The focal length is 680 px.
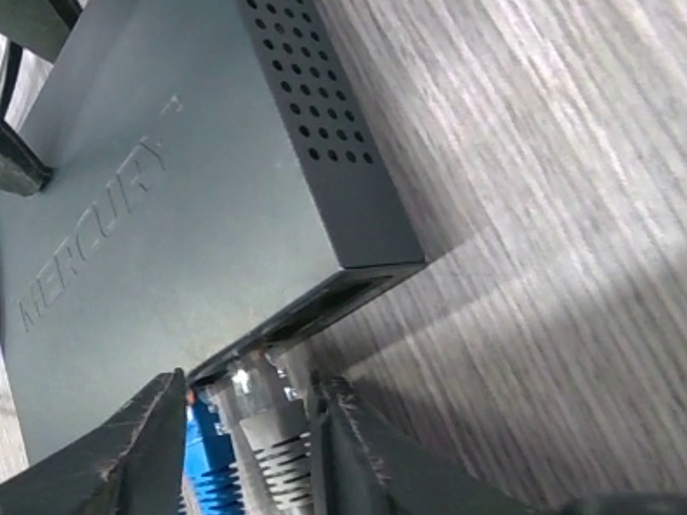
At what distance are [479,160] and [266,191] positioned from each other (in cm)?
3.9

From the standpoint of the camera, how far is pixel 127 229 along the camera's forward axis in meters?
0.16

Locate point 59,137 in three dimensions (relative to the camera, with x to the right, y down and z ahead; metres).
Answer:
(-0.079, -0.034, 0.184)

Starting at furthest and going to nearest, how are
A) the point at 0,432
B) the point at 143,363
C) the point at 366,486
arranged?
1. the point at 0,432
2. the point at 143,363
3. the point at 366,486

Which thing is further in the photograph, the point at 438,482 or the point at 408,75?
the point at 408,75

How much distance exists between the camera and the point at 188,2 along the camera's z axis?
0.14 metres

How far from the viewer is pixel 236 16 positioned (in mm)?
132

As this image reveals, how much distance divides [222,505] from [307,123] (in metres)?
0.09

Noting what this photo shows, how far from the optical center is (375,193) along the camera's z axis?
131mm

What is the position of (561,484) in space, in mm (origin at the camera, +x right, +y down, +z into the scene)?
(37, 38, 117)

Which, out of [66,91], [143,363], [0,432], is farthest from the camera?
[0,432]

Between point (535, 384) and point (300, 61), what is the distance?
0.07 metres

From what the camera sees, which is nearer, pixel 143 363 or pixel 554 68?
pixel 554 68

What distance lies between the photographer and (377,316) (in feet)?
0.47

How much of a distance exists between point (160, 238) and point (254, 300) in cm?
3.5

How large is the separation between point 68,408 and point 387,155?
120 mm

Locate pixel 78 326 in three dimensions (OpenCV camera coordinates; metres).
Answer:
(-0.074, 0.019, 0.182)

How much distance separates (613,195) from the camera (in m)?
0.11

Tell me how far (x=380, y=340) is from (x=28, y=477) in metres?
0.08

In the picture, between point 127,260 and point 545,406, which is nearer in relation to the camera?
point 545,406

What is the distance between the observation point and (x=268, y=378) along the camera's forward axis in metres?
0.14

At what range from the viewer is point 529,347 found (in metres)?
0.12

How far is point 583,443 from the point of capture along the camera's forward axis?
114 millimetres
